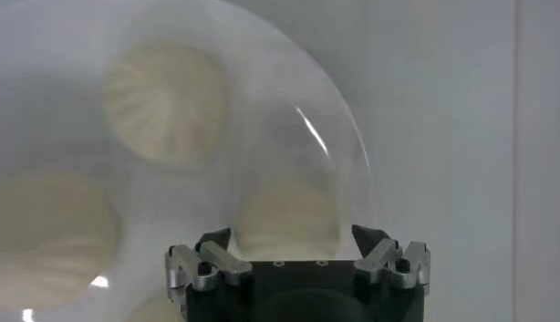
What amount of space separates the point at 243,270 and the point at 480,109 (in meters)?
0.31

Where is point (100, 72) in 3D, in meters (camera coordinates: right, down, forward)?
(-0.115, -0.057, 0.192)

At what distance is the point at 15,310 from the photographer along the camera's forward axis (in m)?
0.18

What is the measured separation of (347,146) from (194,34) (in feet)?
0.46

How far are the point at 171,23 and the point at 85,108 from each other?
78mm

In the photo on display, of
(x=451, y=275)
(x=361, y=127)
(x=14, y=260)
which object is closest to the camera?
(x=14, y=260)

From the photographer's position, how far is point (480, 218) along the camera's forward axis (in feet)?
1.04

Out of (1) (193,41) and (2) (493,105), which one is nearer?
(1) (193,41)

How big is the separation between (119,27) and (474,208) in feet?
1.17

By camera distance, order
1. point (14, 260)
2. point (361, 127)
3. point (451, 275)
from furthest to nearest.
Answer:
point (451, 275), point (361, 127), point (14, 260)

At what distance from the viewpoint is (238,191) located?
0.23 m

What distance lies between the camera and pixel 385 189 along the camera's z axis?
27.8 cm

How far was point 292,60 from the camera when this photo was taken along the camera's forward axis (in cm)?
22.4

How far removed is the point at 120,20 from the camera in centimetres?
18.9

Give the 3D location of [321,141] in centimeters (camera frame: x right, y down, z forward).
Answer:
(3.3, -1.5, 24.1)

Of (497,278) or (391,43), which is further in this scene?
(497,278)

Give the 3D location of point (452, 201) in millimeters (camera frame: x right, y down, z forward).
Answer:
(176, 41, 305)

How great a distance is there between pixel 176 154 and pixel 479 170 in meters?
0.30

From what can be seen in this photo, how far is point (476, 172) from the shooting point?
1.034 ft

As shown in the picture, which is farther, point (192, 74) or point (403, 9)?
point (403, 9)

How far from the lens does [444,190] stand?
0.988ft

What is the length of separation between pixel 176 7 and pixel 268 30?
0.06m

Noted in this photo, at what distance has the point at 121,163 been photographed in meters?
0.20
